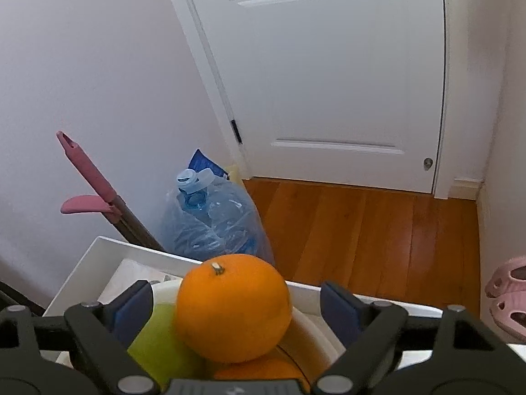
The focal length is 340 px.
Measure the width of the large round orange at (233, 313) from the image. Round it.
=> ~5 centimetres
